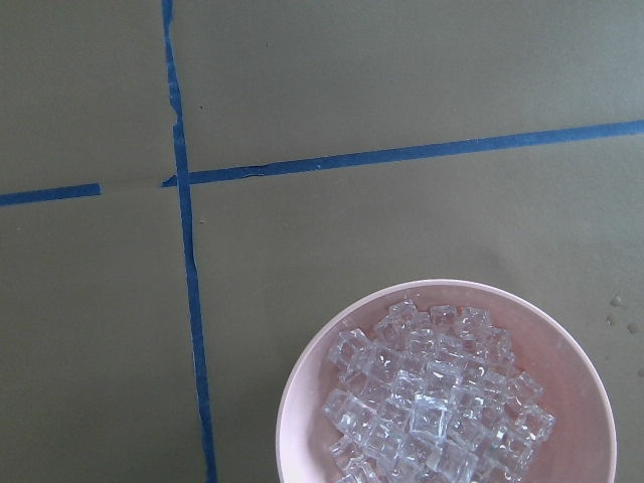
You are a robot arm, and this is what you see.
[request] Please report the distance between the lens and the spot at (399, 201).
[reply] Approx. 37.9cm
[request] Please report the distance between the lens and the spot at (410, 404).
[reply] Approx. 33.0cm
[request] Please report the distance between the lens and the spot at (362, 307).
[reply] Approx. 29.3cm
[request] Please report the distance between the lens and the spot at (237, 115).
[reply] Approx. 38.7cm
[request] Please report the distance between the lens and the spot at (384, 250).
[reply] Approx. 38.0cm
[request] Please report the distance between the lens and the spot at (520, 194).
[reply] Approx. 37.2cm
